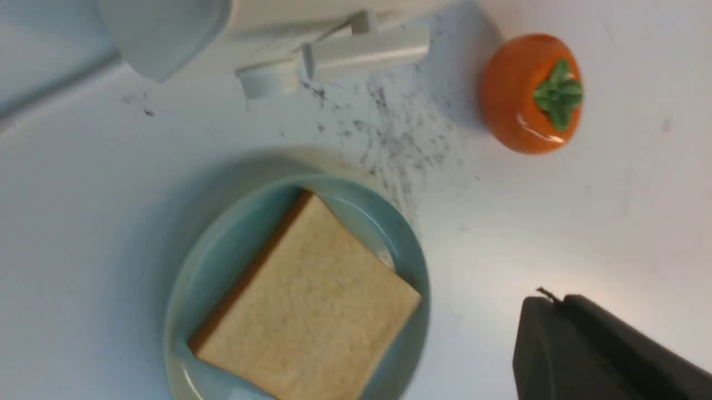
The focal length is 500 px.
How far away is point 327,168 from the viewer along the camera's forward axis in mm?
356

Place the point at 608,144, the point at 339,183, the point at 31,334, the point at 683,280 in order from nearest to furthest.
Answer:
the point at 31,334
the point at 339,183
the point at 608,144
the point at 683,280

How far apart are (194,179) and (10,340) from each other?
0.123m

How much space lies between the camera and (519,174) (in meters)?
0.496

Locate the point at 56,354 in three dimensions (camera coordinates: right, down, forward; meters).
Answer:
(-0.160, 0.078, 0.266)

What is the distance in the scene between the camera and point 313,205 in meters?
0.305

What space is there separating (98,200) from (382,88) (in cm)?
21.3

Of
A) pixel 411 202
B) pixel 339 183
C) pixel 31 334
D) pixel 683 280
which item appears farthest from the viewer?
pixel 683 280

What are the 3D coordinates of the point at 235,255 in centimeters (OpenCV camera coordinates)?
(-7.5, 3.0, 30.6)

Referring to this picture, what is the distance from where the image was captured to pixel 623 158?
597mm

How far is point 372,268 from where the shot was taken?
1.110ft

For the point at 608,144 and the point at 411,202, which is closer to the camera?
the point at 411,202

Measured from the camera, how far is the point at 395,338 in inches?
14.18

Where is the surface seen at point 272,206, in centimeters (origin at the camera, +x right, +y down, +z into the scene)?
(-5.5, 0.0, 31.3)

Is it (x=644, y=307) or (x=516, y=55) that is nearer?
(x=516, y=55)

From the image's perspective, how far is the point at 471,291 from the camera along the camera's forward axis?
47.6 cm

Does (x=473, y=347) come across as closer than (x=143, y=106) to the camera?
No

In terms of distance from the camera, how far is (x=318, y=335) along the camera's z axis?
0.320 m

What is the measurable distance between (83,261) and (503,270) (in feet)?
1.223

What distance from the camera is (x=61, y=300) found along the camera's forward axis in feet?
0.867

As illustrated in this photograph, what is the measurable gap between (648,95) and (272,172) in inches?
20.26

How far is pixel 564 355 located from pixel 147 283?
257mm

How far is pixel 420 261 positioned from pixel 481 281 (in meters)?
0.131
